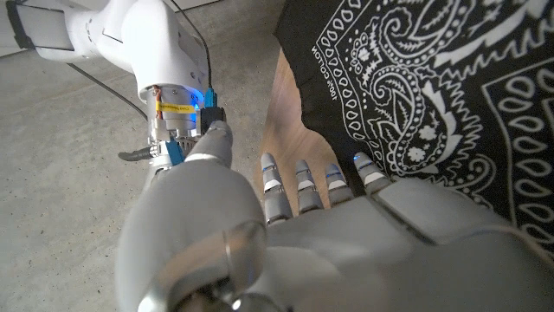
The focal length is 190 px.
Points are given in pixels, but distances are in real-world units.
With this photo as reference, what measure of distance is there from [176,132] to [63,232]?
2.086 feet

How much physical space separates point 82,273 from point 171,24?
65.7 centimetres

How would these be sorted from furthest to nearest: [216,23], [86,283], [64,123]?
1. [216,23]
2. [64,123]
3. [86,283]

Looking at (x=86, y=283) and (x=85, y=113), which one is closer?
(x=86, y=283)

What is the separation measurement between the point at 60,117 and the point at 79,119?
0.194 ft

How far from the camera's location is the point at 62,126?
0.656 meters

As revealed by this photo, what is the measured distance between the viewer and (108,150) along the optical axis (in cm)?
64.9

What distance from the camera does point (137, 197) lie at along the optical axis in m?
0.610

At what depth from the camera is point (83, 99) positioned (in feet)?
2.302

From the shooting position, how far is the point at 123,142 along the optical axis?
0.664m

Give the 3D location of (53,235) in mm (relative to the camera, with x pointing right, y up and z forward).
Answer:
(-619, -192, 543)

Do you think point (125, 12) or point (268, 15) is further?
point (268, 15)

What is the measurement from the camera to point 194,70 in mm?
233

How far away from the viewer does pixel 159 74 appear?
21.2 centimetres

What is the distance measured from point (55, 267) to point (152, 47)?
663 mm

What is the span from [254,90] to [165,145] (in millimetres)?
658

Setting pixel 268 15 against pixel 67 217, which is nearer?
pixel 67 217

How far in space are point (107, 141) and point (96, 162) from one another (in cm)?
7.2

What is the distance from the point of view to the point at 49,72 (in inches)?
28.33

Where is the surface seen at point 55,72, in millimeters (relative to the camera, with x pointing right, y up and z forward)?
(-814, 306, 723)

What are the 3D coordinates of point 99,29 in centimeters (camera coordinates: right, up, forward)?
(-21.5, 15.1, 24.0)

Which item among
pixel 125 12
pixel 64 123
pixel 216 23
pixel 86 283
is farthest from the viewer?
pixel 216 23

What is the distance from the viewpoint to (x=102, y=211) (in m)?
0.582
